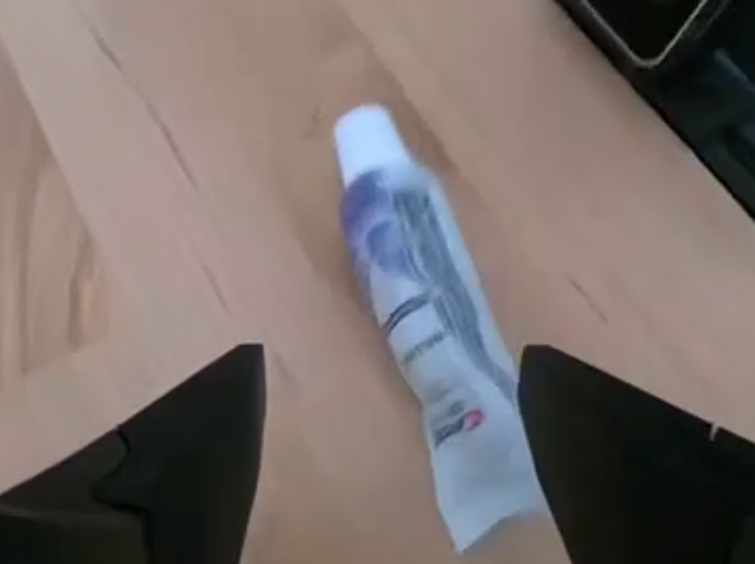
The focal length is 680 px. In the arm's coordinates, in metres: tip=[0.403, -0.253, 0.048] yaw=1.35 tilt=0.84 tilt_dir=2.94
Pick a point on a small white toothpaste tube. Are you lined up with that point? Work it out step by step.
Small white toothpaste tube: at (398, 222)
Where the gripper would land, going straight down: (387, 449)
Error right in the image ≈ 0.003 m
Error up in the image ≈ 0.046 m
Image right, in the arm's axes = (cos(yaw), sin(yaw)) = (cos(1.35), sin(1.35)) = (0.219, 0.976)
Image up, in the arm's axes = (-sin(yaw), cos(yaw)) = (-0.976, 0.219)
Move = error right · image right + error up · image up = 0.003 · (0.219, 0.976) + 0.046 · (-0.976, 0.219) = (-0.044, 0.013) m
Goal = tip + move = (0.403, -0.253) + (-0.044, 0.013) = (0.359, -0.240) m
Distance to move = √((-0.044)² + 0.013²) = 0.046 m
Lined up (within 0.02 m)? 0.046 ≥ 0.02, so no
